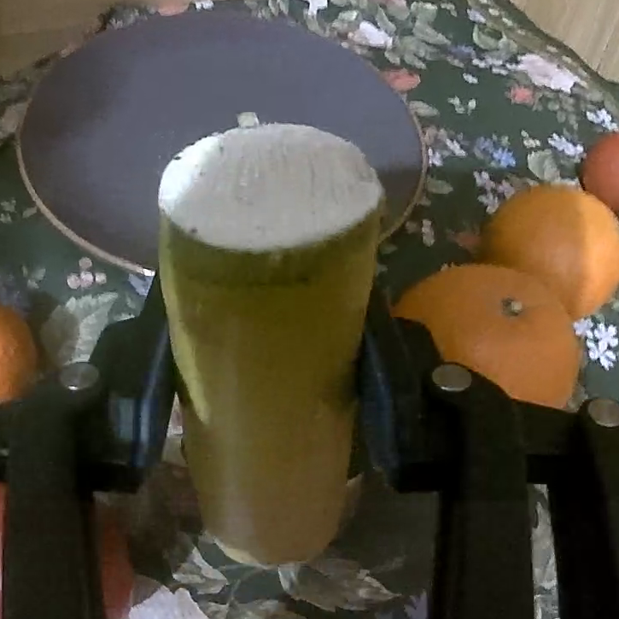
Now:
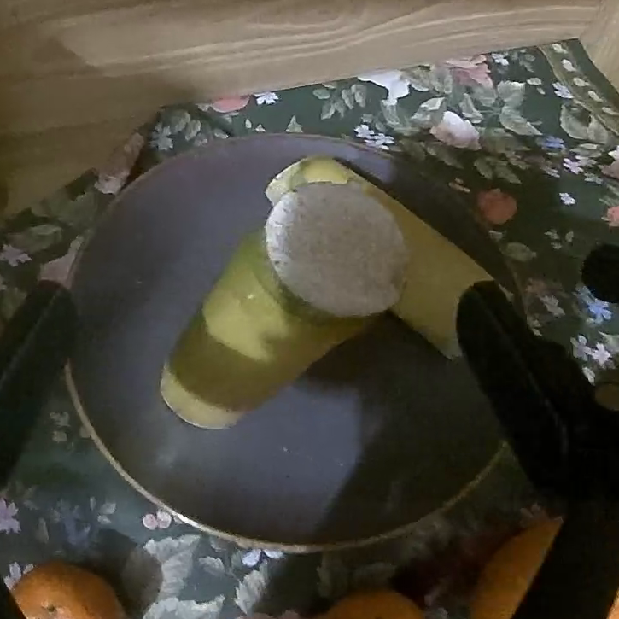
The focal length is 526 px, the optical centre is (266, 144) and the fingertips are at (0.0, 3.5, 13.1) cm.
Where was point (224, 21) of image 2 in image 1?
out of view
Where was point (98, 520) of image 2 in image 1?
[27, 284]
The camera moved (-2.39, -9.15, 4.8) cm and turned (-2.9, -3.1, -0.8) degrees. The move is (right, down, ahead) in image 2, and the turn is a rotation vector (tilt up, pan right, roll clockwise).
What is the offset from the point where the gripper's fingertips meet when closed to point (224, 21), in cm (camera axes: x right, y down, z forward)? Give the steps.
Match in image 1: out of view, so can't triangulate
Estimated depth ~ 29.7 cm
Right of the camera ~ -2.4 cm
Down from the camera ~ -7.1 cm
From the fingertips = (right, down, depth) - fingertips = (-2.4, -7.1, 29.7) - (0.0, 3.5, 13.1) = (-2.4, -10.6, 16.6) cm
If I closed now, would that point be between the fingertips? no
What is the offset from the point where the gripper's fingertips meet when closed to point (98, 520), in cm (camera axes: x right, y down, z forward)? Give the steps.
Match in image 1: (27, 284)
Lens distortion: too large to triangulate
Estimated depth ~ 14.7 cm
Right of the camera ~ -6.1 cm
Down from the camera ~ 13.6 cm
From the fingertips = (right, down, depth) - fingertips = (-6.1, 13.6, 14.7) - (0.0, 3.5, 13.1) = (-6.1, 10.1, 1.6) cm
If I closed now, would that point be between the fingertips? no
